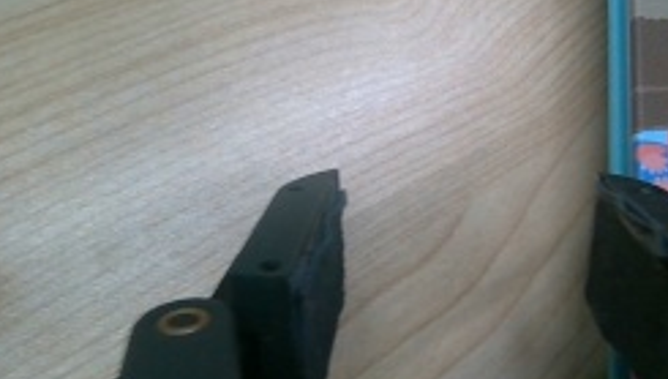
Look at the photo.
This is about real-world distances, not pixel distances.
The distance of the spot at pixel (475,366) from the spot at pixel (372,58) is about 6.5 centimetres.
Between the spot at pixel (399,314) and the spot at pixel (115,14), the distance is 7.7 centimetres.
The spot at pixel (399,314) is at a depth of 10.9 centimetres.
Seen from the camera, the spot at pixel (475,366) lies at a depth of 10.9 centimetres.
